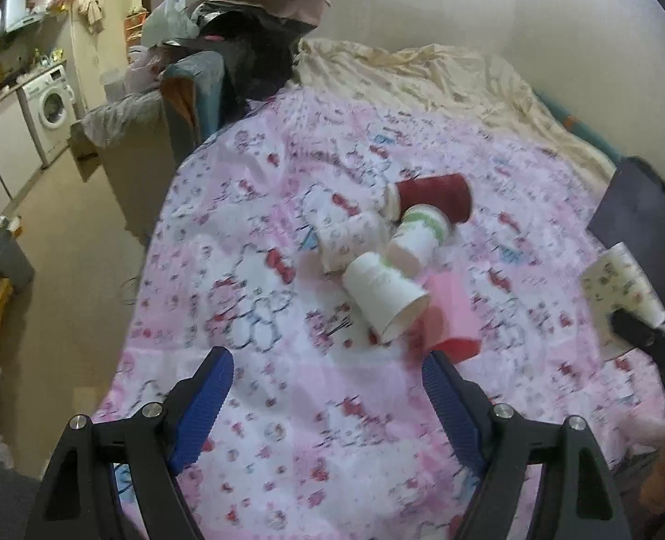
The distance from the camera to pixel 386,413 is 257 mm.
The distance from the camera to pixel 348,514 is 173 mm.
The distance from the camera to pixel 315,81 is 832 mm.
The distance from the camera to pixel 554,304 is 369 mm.
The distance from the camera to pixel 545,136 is 870 mm.
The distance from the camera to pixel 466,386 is 84 mm.
